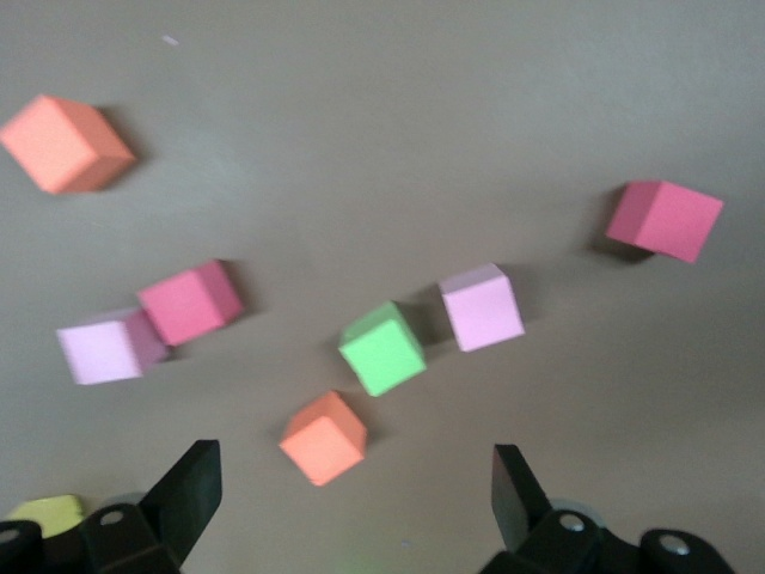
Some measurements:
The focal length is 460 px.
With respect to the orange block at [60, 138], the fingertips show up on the right side of the frame.
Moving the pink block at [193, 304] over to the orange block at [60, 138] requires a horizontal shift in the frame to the left.
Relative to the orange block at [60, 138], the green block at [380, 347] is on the right in the image.
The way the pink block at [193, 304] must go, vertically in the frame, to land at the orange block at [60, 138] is up.
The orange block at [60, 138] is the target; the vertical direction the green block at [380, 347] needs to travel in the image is up.
